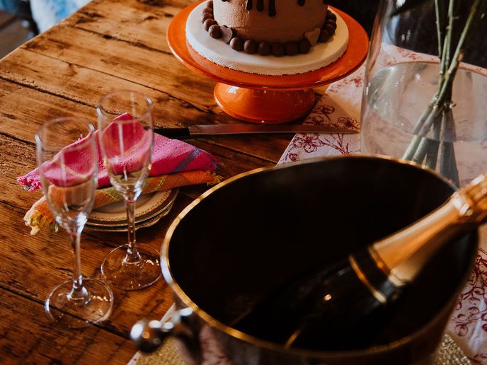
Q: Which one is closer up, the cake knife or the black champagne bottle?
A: black champagne bottle
